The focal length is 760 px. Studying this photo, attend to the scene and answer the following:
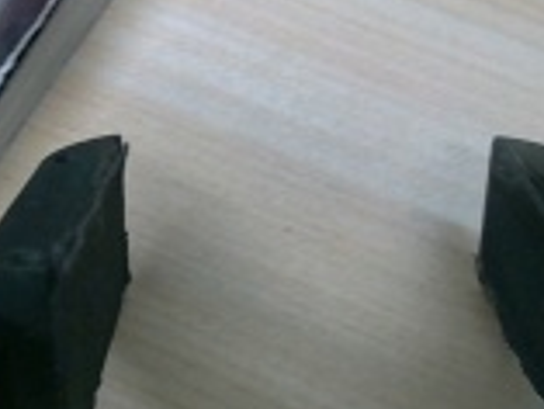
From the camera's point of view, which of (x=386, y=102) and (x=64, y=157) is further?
(x=386, y=102)

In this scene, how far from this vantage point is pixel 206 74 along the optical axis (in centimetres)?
12.1

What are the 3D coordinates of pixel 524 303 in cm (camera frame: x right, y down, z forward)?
(2.8, 1.1, 8.5)

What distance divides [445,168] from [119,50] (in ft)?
0.182

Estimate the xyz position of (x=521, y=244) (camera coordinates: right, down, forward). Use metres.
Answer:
(0.027, 0.004, 0.085)

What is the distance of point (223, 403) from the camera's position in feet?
0.342

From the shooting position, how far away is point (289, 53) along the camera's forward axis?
12.2 cm

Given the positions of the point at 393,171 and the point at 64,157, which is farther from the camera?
the point at 393,171

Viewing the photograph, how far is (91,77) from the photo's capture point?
0.120 meters

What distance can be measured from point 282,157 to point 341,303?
0.078 ft

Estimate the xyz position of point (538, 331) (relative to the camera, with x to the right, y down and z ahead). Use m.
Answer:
(0.028, 0.013, 0.083)

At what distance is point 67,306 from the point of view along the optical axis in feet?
0.233

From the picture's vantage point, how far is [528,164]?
3.38 inches

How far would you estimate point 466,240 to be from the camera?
0.113 m

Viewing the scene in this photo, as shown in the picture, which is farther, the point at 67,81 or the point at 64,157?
the point at 67,81

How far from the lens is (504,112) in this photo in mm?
118

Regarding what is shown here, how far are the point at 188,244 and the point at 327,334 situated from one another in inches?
0.94

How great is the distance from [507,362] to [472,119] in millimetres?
36

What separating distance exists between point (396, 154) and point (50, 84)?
0.188 ft

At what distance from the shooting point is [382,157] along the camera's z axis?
0.116 m
